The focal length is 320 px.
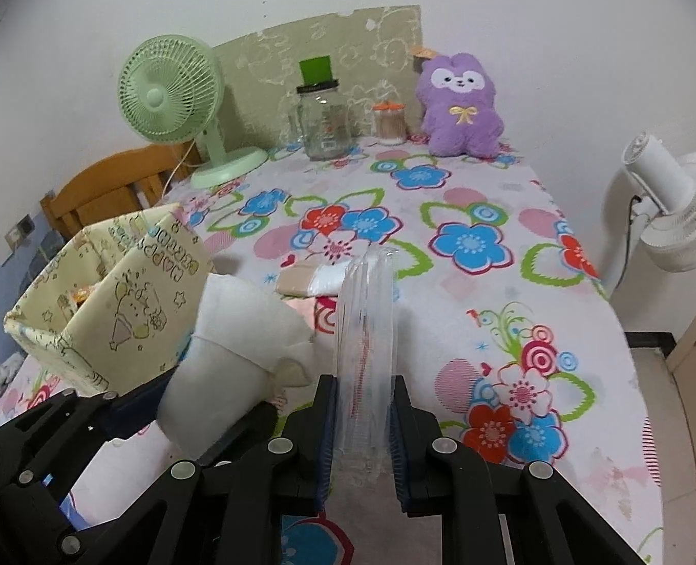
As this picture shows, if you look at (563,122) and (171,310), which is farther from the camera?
(563,122)

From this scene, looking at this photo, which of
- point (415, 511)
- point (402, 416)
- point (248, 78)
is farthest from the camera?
point (248, 78)

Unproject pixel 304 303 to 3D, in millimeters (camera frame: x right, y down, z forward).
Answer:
(-34, 16, 246)

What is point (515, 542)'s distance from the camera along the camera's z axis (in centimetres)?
5.1

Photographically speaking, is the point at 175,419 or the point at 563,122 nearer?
the point at 175,419

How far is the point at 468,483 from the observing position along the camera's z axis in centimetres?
5.8

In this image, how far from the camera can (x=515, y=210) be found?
0.323 metres

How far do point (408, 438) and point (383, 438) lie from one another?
2.6cm

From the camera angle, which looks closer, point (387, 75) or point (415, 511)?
point (415, 511)

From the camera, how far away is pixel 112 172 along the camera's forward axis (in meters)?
0.728

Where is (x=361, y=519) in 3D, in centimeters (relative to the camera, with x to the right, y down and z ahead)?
(0.6, 12.1, 12.9)

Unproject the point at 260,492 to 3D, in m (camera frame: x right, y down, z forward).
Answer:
(-0.021, 0.047, 0.058)

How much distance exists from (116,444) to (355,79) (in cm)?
67.7

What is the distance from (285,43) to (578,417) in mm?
733

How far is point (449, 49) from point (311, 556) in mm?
711

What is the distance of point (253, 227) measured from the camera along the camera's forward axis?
37.7 cm

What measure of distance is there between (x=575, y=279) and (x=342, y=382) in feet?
0.783

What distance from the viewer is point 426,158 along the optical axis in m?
0.468

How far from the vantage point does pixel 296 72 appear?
1.796 feet

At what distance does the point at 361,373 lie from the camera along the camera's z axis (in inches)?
4.41

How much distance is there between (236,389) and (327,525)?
0.292 feet

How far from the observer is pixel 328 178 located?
1.507 ft

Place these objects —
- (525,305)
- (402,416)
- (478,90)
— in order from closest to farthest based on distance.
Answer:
(402,416) → (525,305) → (478,90)
